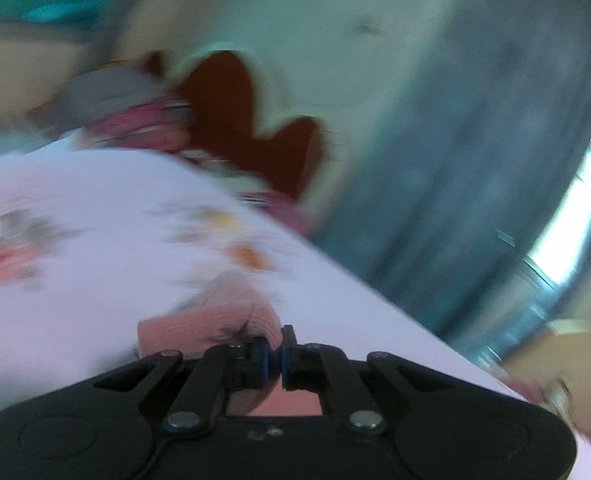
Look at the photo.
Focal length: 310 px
I want to know how far the point at x=185, y=67 is from the camera. Roughly is fine. 1.5 metres
I need to know: is the point at x=361, y=106 nearer the camera than the point at x=390, y=369 is? True or false? false
What is the distance between the point at x=390, y=369 and the point at x=97, y=24, measured point to point? Roughly is fine. 2.1 metres
Which is more close to camera, the point at x=97, y=24 or the point at x=485, y=451? the point at x=485, y=451
Along the viewing direction, how far away is the point at x=407, y=174? Roughly is fine. 1.2 metres
Along the viewing direction, how far away is the point at x=360, y=102? Roughly is fine. 1.3 metres
